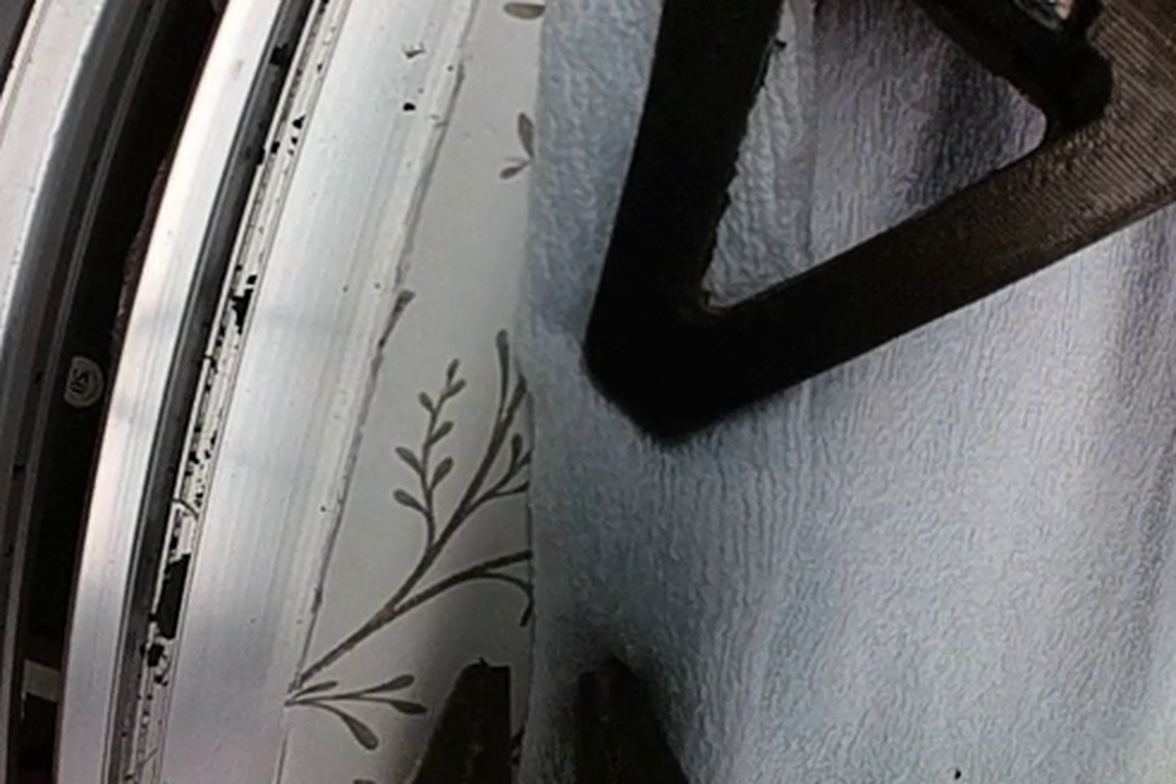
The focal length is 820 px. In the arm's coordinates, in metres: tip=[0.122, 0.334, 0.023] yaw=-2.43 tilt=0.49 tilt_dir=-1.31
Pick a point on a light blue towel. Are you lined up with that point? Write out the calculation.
Light blue towel: pixel (954, 598)
Spot straight below the gripper: (517, 642)
Error right in the image ≈ 0.072 m
Error up in the image ≈ -0.002 m
Image right, in the arm's axes = (cos(yaw), sin(yaw)) = (cos(-2.43), sin(-2.43)) = (-0.757, -0.653)
Image up, in the arm's axes = (-sin(yaw), cos(yaw)) = (0.653, -0.757)
Move = error right × image right + error up × image up = 0.072 × (-0.757, -0.653) + (-0.002) × (0.653, -0.757) = (-0.056, -0.046) m
Goal = tip + move = (0.122, 0.334) + (-0.056, -0.046) = (0.066, 0.288) m
Distance to move = √((-0.056)² + (-0.046)²) = 0.072 m
Lined up (within 0.02 m)? 0.072 ≥ 0.02, so no
